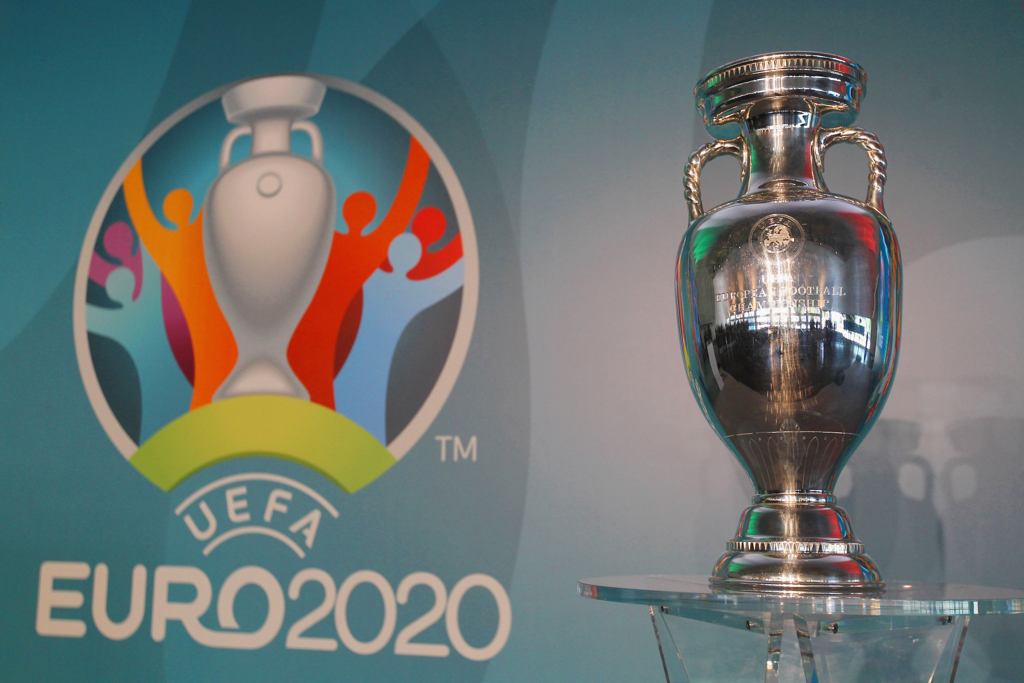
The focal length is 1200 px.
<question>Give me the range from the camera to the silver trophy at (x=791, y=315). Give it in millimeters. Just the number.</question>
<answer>1323</answer>
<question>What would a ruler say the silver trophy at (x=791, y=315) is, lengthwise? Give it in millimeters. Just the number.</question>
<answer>600</answer>
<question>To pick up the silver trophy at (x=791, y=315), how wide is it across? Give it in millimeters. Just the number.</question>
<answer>243</answer>
